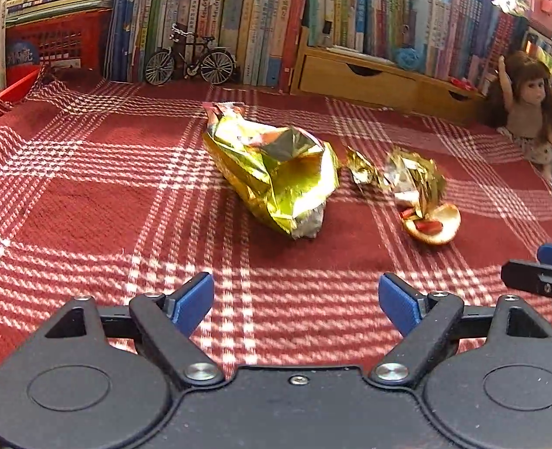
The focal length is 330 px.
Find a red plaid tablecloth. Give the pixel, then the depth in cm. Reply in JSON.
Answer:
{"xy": [83, 203], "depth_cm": 25.5}

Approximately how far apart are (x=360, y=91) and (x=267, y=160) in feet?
1.324

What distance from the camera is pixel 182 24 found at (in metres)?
0.500

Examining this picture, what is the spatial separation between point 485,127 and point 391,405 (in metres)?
0.684

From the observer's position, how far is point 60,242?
218 mm

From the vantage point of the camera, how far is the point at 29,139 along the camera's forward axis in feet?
1.030

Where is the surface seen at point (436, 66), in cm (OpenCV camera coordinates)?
(34.1, -33.5, 57.1)

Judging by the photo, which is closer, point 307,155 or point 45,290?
point 45,290

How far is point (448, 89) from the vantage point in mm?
587

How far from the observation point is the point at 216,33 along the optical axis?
0.527 m

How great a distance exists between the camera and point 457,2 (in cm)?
48.2

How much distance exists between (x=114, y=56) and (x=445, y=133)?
2.113 ft

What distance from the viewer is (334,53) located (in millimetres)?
545

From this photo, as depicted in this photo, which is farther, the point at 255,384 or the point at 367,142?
the point at 367,142

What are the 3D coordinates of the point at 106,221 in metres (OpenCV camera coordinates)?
(-0.142, 0.000, 0.245)

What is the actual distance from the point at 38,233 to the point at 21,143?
178mm

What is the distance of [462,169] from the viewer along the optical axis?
0.438m
